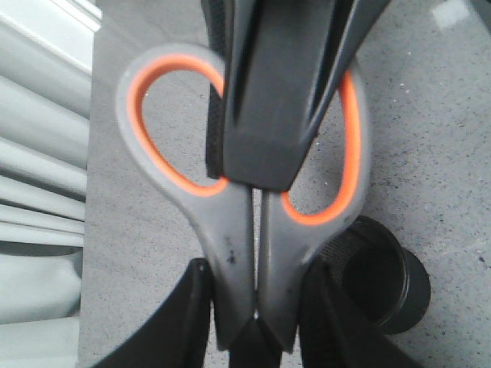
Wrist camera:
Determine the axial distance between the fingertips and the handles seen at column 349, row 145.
roughly 1 centimeter
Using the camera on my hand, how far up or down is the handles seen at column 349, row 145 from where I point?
4 centimeters up
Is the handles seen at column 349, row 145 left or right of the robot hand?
right
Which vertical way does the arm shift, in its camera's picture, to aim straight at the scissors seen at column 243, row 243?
up
